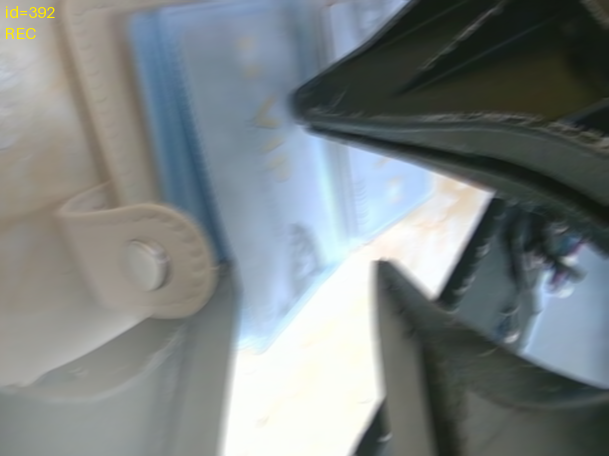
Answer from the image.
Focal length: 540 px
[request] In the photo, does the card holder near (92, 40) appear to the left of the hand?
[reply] Yep.
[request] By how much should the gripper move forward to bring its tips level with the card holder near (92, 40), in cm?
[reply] 2.6
